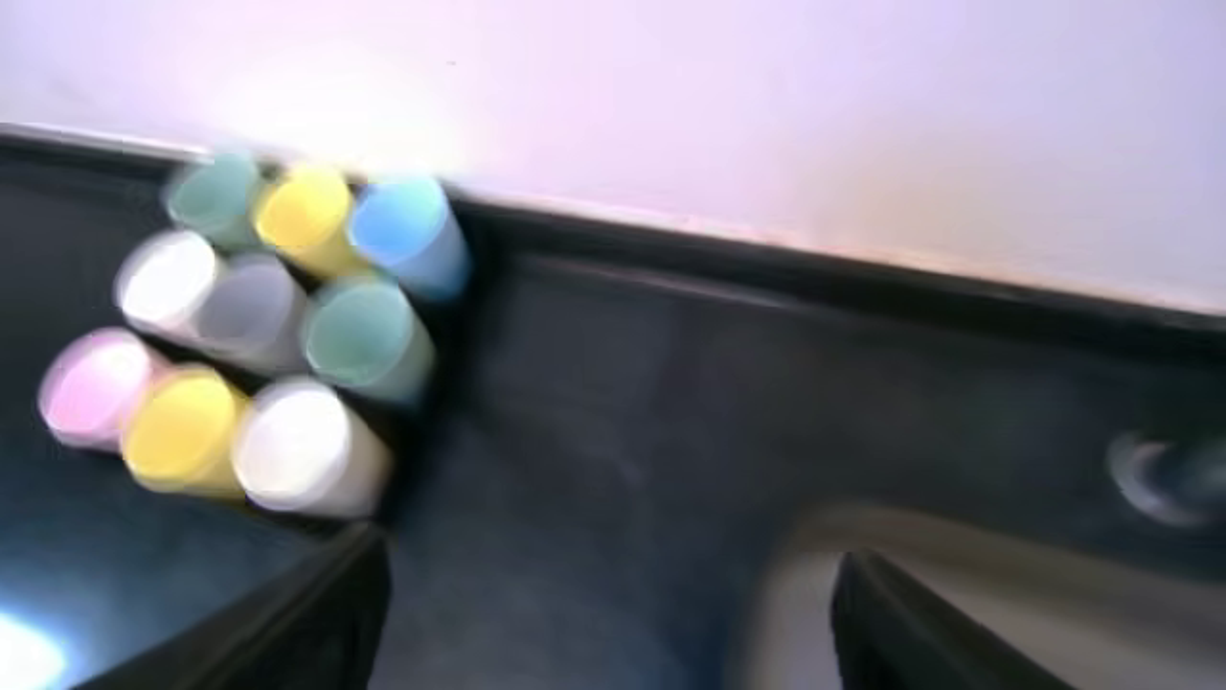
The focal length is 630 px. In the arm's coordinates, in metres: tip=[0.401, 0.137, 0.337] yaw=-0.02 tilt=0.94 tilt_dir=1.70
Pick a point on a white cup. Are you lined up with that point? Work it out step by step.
White cup: at (297, 445)
Where the gripper would land if lowered straight down: (708, 624)
Gap right in the picture ≈ -0.244 m
Gap up in the picture ≈ 0.093 m
Picture right, in the arm's axes = (cos(yaw), sin(yaw)) = (cos(-0.02), sin(-0.02)) = (1.000, -0.020)
Picture up, in the arm's axes = (-sin(yaw), cos(yaw)) = (0.020, 1.000)
Move = gap right × picture right + gap up × picture up = -0.244 × (1.000, -0.020) + 0.093 × (0.020, 1.000) = (-0.242, 0.098) m
Goal = tip + move = (0.401, 0.137) + (-0.242, 0.098) = (0.159, 0.235) m
Distance to move = √((-0.242)² + 0.098²) = 0.261 m
Lined up (within 0.02 m)? 0.261 ≥ 0.02, so no
